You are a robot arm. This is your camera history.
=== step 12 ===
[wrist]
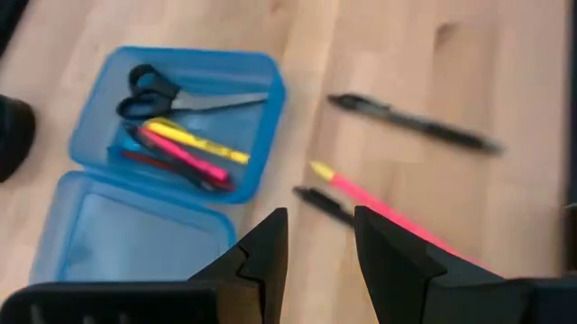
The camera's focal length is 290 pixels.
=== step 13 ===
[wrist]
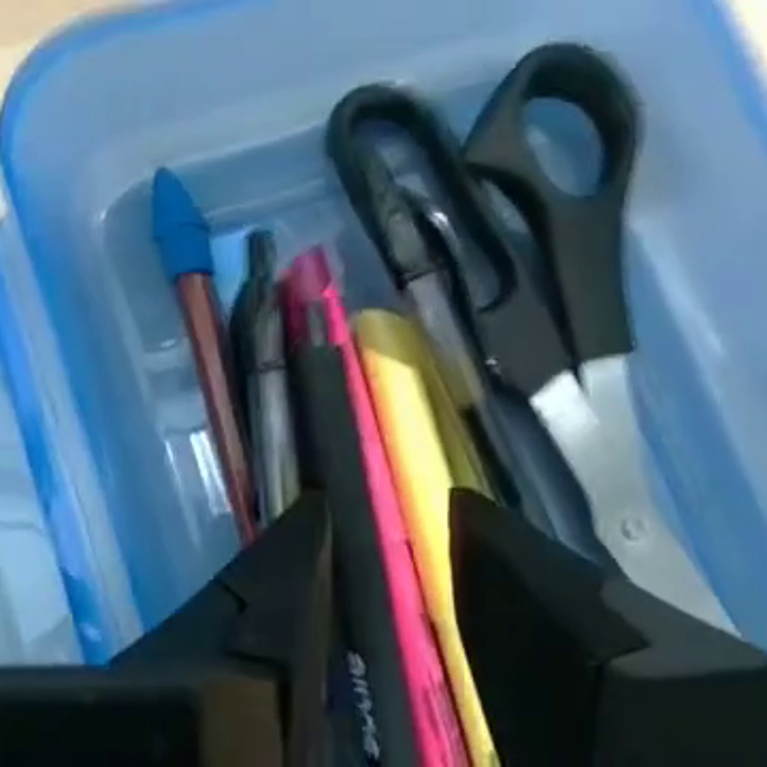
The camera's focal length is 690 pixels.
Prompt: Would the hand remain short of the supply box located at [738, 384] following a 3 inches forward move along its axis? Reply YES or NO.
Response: NO

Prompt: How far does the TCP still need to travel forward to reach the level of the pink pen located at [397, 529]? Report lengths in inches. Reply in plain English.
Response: Around 0.5 inches to go.

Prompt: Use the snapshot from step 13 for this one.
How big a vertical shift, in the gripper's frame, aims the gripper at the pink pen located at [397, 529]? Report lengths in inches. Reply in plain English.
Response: 0.4 inches down relative to the gripper axis.

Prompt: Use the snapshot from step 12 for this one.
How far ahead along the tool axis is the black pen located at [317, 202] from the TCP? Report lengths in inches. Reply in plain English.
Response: Looks like 4.5 inches.

